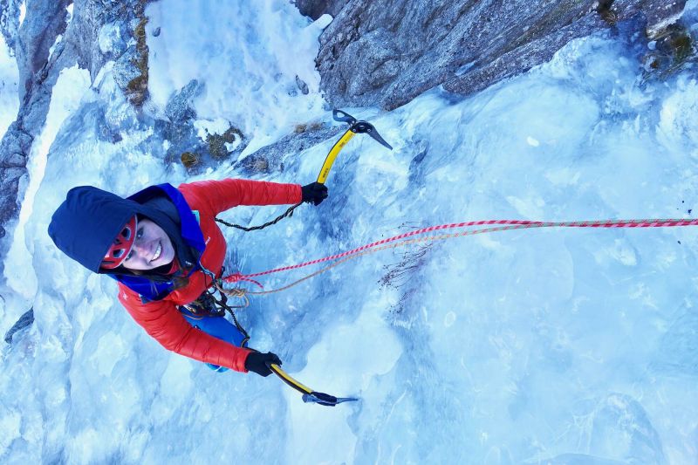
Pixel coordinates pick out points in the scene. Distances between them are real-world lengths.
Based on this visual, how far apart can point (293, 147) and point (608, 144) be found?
12.6 feet

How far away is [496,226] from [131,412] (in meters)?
4.73

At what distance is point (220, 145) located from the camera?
6945mm

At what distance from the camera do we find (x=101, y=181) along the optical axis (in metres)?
7.11

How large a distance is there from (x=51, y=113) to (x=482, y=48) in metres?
8.76

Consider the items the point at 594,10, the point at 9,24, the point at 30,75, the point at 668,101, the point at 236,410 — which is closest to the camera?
the point at 668,101

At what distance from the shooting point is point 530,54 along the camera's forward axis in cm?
368

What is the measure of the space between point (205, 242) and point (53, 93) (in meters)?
8.03

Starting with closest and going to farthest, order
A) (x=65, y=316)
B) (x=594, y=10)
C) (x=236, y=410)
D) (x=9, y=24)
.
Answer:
(x=594, y=10), (x=236, y=410), (x=65, y=316), (x=9, y=24)

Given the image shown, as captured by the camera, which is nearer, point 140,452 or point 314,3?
point 140,452

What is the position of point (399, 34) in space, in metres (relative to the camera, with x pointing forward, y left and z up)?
(5.74, -0.69, 2.71)

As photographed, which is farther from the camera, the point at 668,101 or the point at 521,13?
the point at 521,13

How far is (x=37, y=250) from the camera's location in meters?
7.39

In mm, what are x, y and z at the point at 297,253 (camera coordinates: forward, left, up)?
(4566, 555, -228)

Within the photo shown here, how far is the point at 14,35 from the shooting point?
12.4m

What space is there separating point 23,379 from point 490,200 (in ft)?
26.1

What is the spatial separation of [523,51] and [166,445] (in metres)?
5.32

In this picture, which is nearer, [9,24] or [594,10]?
[594,10]

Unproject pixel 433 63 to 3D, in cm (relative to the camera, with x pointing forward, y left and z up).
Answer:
(474, -95, 191)

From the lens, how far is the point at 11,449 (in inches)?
265

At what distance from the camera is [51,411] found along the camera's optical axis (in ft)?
20.5

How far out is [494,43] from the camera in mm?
4109

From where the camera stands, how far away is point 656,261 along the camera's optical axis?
8.41 ft
